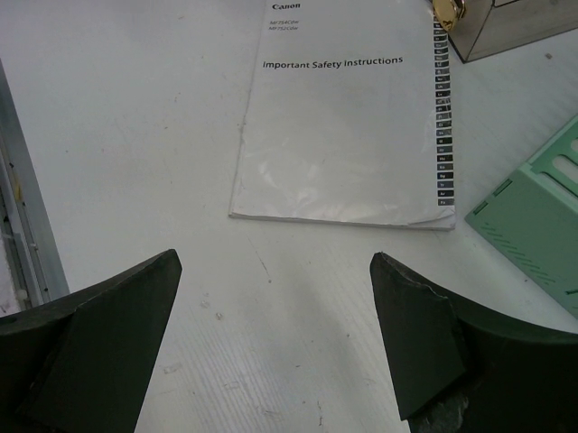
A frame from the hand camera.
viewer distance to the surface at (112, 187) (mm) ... 329
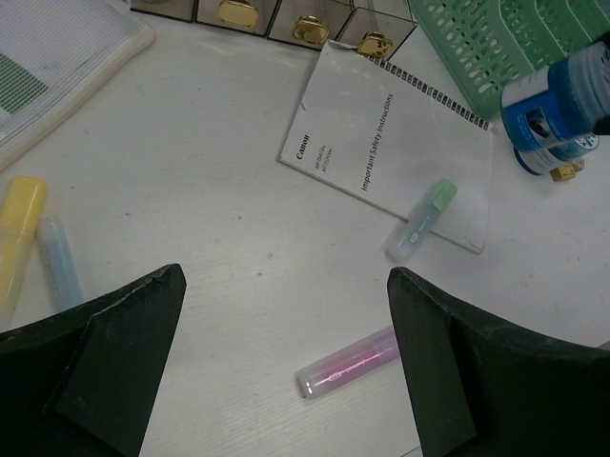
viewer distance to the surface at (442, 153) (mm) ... 450
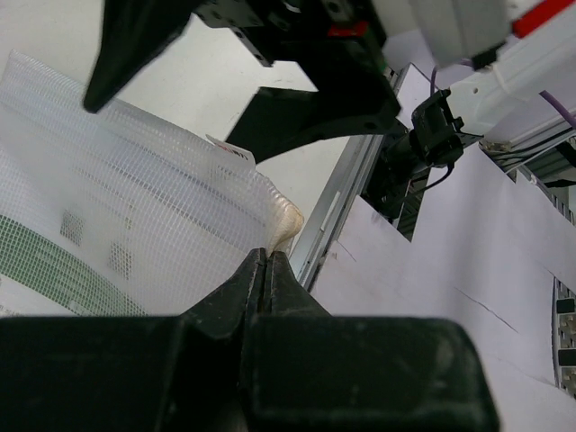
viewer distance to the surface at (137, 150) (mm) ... 194
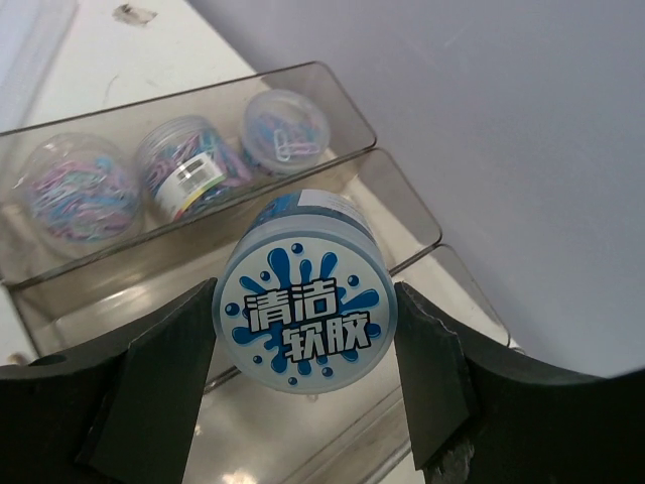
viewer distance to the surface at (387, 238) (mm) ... 306
